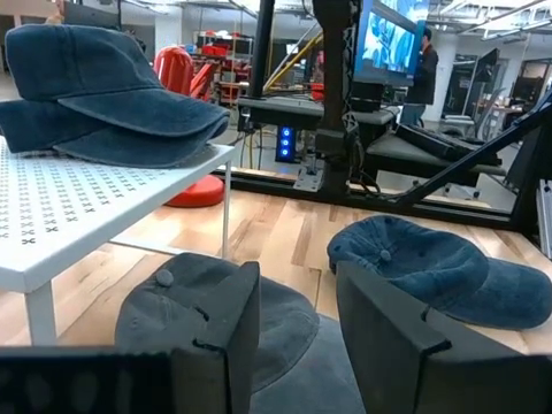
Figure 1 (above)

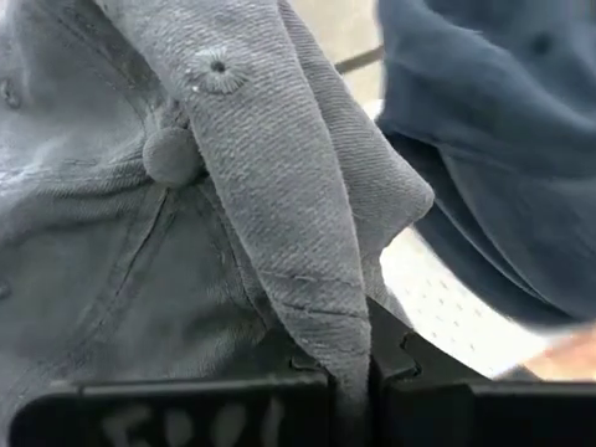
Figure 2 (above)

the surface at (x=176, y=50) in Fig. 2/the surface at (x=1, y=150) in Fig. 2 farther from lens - the surface at (x=1, y=150) in Fig. 2
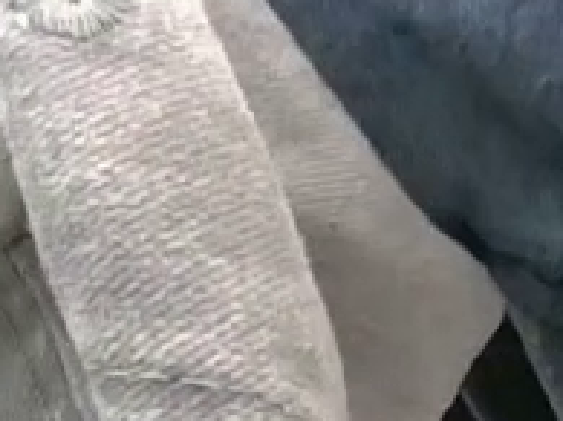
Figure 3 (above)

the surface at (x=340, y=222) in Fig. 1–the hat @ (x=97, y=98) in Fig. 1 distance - 44 centimetres
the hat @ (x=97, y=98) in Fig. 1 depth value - 32 centimetres
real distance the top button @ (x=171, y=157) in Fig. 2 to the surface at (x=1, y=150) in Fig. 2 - 6 centimetres
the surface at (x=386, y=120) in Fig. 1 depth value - 100 centimetres
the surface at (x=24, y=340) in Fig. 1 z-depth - 32 centimetres
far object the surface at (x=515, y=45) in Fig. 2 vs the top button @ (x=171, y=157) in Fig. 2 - the surface at (x=515, y=45) in Fig. 2
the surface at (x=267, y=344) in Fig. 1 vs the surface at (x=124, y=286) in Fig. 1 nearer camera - the surface at (x=267, y=344) in Fig. 1
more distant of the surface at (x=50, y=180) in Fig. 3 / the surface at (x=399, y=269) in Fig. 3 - the surface at (x=399, y=269) in Fig. 3
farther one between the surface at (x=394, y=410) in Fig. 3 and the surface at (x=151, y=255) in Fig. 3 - the surface at (x=394, y=410) in Fig. 3
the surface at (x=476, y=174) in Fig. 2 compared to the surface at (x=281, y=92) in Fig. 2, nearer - the surface at (x=281, y=92) in Fig. 2
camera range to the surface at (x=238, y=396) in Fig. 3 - 8 centimetres
